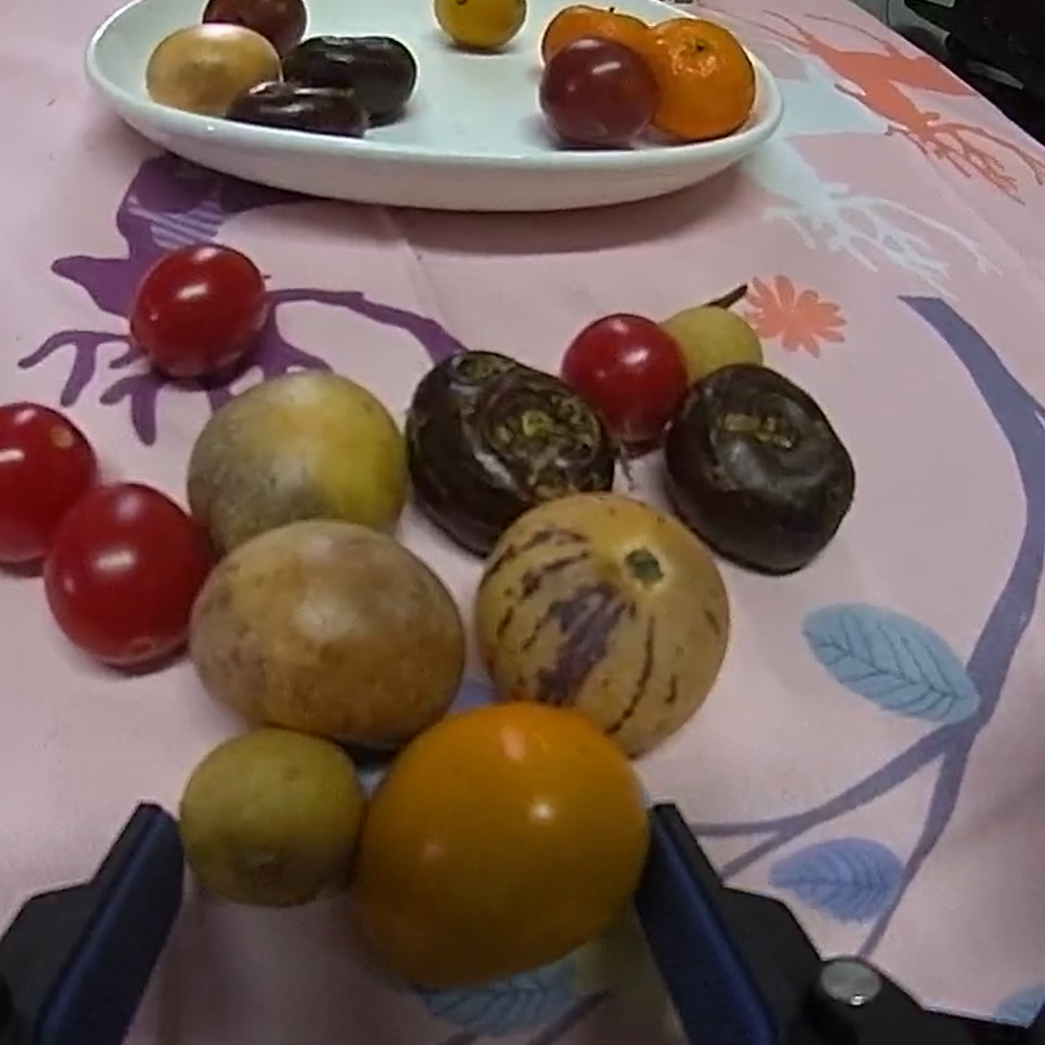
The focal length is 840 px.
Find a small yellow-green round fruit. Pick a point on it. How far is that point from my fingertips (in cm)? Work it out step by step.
Where the fingertips would meet: at (401, 816), depth ≈ 13.1 cm
Small yellow-green round fruit: at (272, 817), depth ≈ 10.9 cm
Ahead = object depth − fingertip depth = 10.9 − 13.1 = -2.2 cm
Right of the fingertips ≈ -1.7 cm
Down from the fingertips ≈ -0.5 cm
Total distance = √(ahead² + right² + down²) = √((-2.2)² + (-1.7)² + (-0.5)²) = 2.8 cm
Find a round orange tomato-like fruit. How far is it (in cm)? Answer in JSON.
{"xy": [503, 844], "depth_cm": 9.8}
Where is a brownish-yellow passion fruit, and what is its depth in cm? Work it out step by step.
Position in the image: (326, 636)
Edges: (195, 604), (464, 659)
Apparent size = √((464 − 195)² + (659 − 604)²) = 275 px
Physical size ≈ 4.0 cm
Depth = focal length × physical size ÷ apparent size = 840 × 4.0 ÷ 275 = 12.2 cm
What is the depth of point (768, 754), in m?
0.14
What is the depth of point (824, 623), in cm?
15.7
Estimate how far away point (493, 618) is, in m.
0.12
